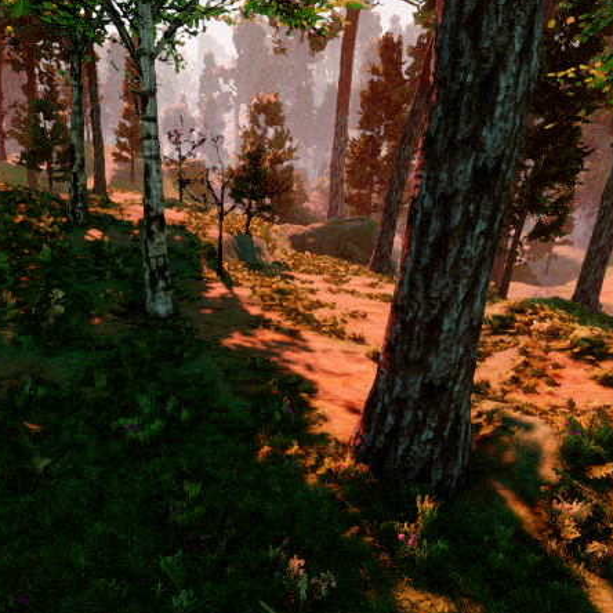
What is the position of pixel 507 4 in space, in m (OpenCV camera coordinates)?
(1.60, -2.43, 3.61)

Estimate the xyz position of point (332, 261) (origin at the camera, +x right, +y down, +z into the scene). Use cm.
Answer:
(119, -226, 2206)

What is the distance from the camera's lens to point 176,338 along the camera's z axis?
8.02 m

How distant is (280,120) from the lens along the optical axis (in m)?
45.9

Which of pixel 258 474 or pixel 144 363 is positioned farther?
pixel 144 363

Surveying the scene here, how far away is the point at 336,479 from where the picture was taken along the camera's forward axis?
500 centimetres

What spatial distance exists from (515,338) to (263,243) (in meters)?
12.3

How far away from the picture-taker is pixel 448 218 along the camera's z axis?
13.7ft

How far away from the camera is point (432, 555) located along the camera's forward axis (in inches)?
166

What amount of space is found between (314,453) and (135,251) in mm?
9440

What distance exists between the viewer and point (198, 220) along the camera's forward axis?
1828 centimetres

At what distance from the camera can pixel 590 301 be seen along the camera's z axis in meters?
22.7

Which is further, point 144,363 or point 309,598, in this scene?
point 144,363

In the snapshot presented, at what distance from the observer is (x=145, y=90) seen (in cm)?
780

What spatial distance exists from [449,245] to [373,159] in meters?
44.6

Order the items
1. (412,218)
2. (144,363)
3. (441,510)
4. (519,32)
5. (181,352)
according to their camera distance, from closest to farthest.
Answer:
(519,32) < (412,218) < (441,510) < (144,363) < (181,352)

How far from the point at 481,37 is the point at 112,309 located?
8199mm

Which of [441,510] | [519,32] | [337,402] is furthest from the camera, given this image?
[337,402]

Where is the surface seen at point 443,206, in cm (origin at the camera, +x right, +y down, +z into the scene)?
(125, -93, 416)

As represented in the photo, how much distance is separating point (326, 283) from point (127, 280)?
7.03m

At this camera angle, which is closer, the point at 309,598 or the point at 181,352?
the point at 309,598

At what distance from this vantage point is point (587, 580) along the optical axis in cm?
419

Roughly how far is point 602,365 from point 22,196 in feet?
56.4
